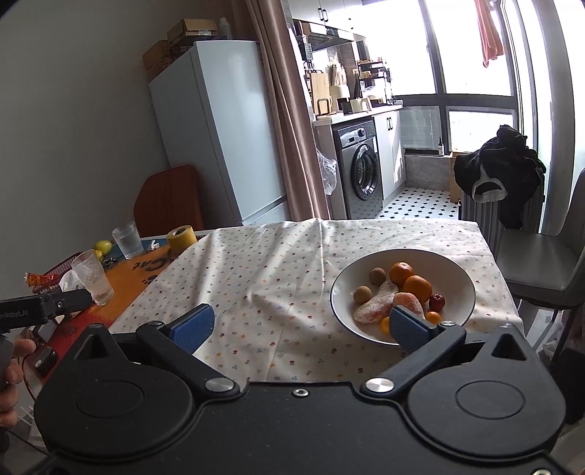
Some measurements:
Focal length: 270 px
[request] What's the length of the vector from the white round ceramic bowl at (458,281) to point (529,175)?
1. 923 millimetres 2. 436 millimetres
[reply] 1. 923 millimetres
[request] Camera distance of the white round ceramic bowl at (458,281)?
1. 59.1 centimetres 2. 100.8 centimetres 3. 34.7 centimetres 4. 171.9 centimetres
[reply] 3. 34.7 centimetres
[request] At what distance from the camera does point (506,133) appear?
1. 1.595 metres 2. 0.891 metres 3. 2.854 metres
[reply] 2. 0.891 metres
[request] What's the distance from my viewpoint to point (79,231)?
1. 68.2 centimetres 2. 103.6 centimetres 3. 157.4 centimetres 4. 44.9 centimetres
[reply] 2. 103.6 centimetres
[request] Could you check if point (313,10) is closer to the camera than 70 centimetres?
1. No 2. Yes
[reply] 1. No
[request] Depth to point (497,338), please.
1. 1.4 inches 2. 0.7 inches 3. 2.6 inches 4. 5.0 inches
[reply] 3. 2.6 inches
